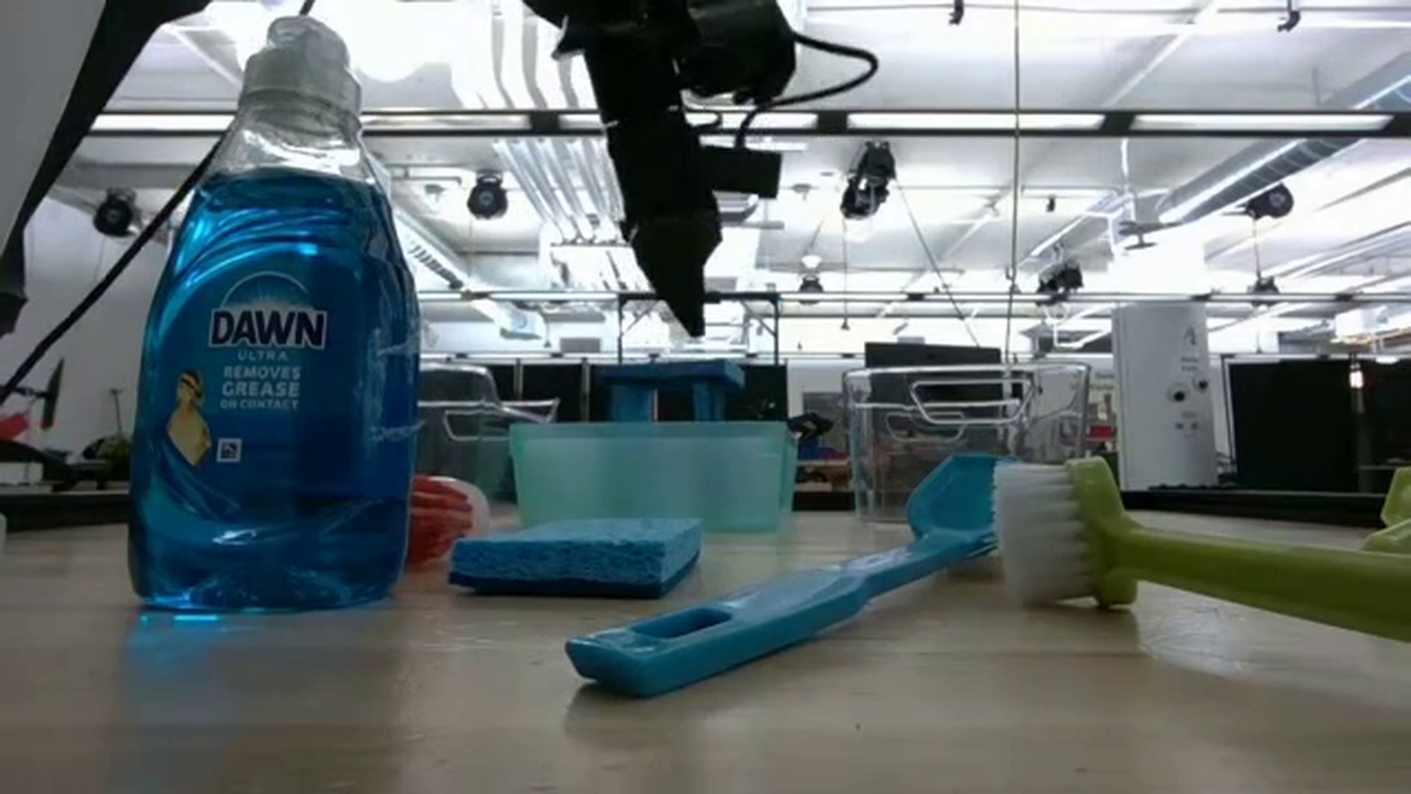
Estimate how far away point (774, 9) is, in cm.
46.7
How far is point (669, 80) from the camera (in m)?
0.460
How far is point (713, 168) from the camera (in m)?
0.475
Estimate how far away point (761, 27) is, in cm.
46.5
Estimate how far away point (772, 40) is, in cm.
47.0
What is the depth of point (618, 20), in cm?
44.4
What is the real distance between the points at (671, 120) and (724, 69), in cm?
4.9
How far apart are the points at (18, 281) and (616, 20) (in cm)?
37.4
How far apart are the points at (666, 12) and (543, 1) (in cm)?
8.2
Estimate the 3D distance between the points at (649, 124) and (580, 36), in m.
0.065
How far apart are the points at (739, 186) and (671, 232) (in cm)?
8.8
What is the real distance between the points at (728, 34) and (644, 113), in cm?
7.3
